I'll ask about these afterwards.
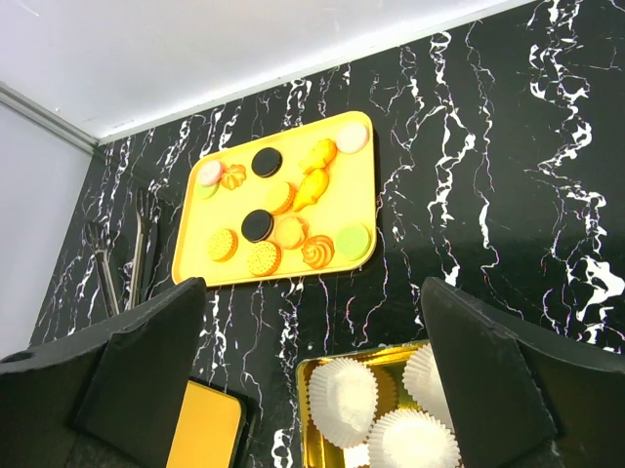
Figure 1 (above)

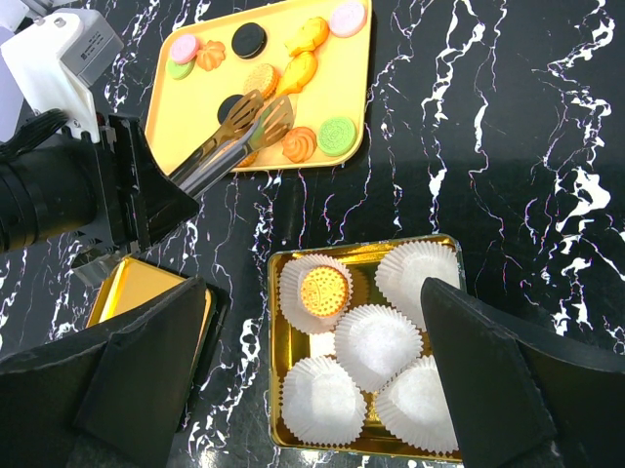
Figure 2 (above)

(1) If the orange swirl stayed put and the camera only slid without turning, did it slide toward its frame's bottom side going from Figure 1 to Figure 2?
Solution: Yes.
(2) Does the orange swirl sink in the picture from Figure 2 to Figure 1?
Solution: Yes.
